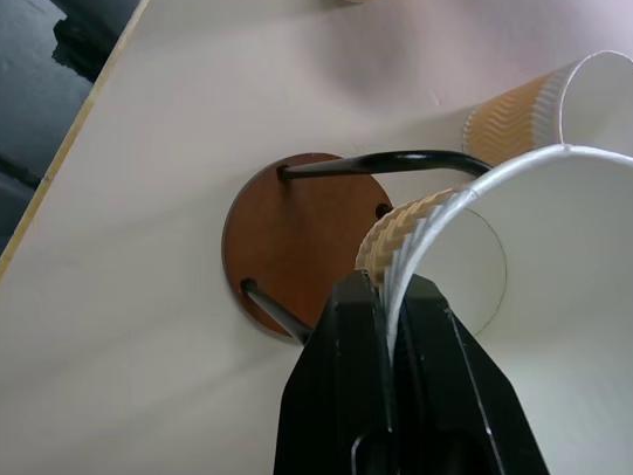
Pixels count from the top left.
From this vantage point, how far off is pixel [174, 59]?
A) 24.0 cm
B) 12.4 cm

A

Pixel [514, 289] vs pixel [621, 81]: is the first one nearer the camera?
A) Yes
B) No

A

Tell me the distance from the camera to pixel [413, 6].
A) 62.8 cm
B) 13.4 cm
C) 29.0 cm

C

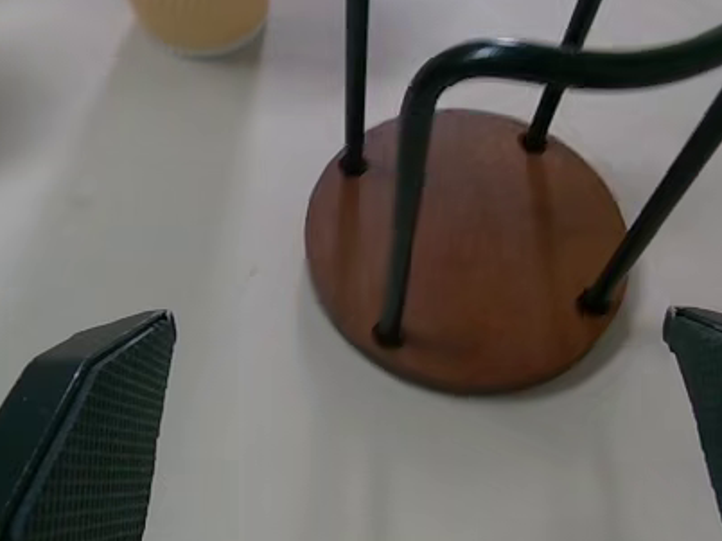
From this vantage point, how far off is pixel [99, 31]?
A) 19.7 cm
B) 28.2 cm

B

Pixel [392, 385] vs pixel [112, 362]: is the first one nearer the camera?
A) Yes
B) No

B

Tell me the distance from the camera to pixel [564, 313].
A) 33.3 cm
B) 49.1 cm
C) 22.5 cm
D) 15.3 cm

C

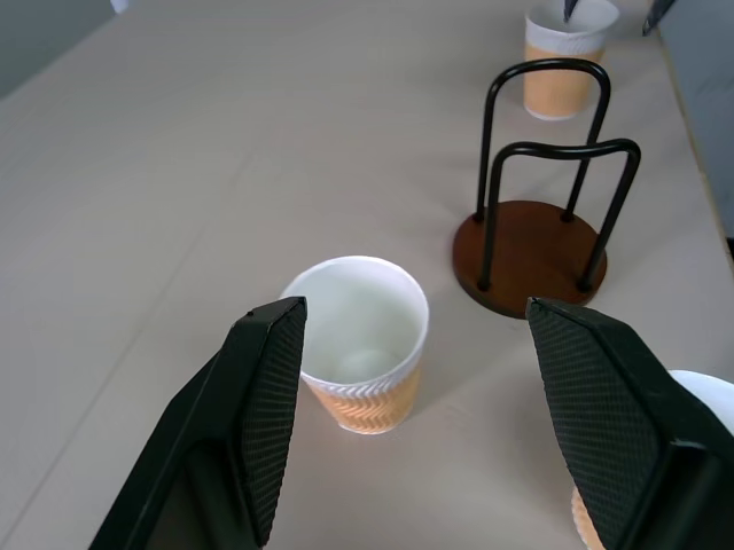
From this vantage point, how far off is pixel [93, 410]?
A) 48.6 cm
B) 18.2 cm
C) 29.7 cm
D) 79.3 cm

C

Pixel [440, 264] vs pixel [112, 20]: is the first one nearer the camera?
A) Yes
B) No

A

Tell me the distance from the camera to pixel [303, 244].
A) 35.9 cm
B) 56.5 cm

A

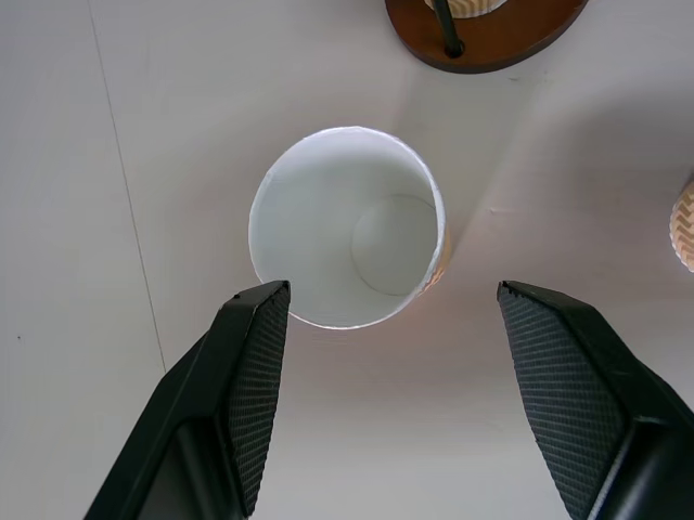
From this vantage point, how far off is pixel [485, 95]?
A) 11.6 cm
B) 21.7 cm

B

Pixel [558, 174] vs pixel [115, 306]: is the first one nearer the camera?
A) No
B) Yes

B

Tell me the distance from the camera to pixel [514, 190].
A) 36.2 cm
B) 62.2 cm
C) 106.9 cm
D) 21.1 cm

D

